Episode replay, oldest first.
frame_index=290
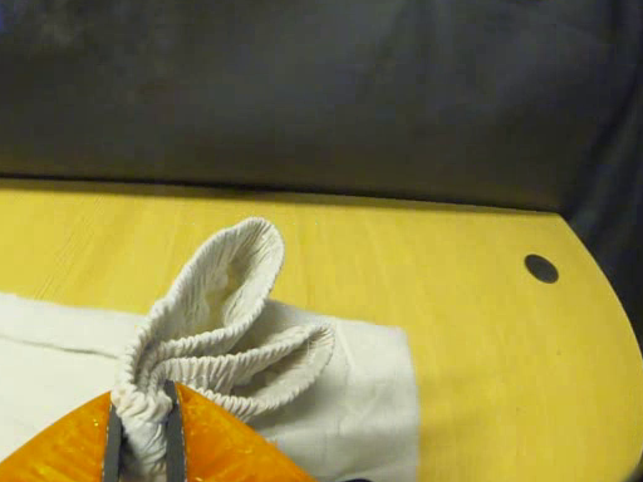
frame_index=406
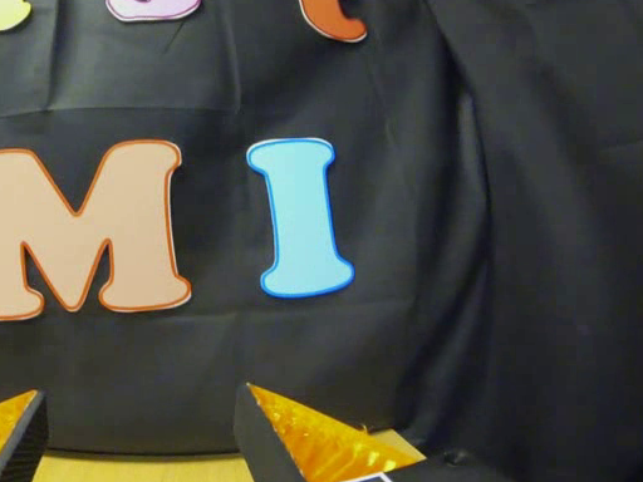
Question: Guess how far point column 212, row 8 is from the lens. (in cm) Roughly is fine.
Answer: 63

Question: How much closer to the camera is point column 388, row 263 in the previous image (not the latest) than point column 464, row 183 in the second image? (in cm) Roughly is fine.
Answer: 38

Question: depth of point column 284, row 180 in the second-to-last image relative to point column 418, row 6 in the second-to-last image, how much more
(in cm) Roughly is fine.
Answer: 13

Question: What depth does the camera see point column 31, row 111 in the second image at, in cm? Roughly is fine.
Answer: 49

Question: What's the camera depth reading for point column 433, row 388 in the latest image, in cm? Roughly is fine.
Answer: 78

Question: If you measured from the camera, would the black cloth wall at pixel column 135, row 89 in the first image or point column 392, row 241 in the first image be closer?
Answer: black cloth wall at pixel column 135, row 89 in the first image

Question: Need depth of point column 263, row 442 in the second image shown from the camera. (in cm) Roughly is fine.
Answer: 12

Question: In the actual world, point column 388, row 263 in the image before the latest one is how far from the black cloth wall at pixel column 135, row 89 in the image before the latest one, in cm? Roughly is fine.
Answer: 36

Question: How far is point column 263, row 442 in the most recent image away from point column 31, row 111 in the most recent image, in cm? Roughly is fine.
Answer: 65

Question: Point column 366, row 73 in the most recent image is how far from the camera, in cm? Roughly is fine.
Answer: 75

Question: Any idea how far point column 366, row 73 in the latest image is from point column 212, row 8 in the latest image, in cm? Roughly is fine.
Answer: 33

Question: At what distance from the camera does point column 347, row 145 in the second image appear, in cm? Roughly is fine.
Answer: 72

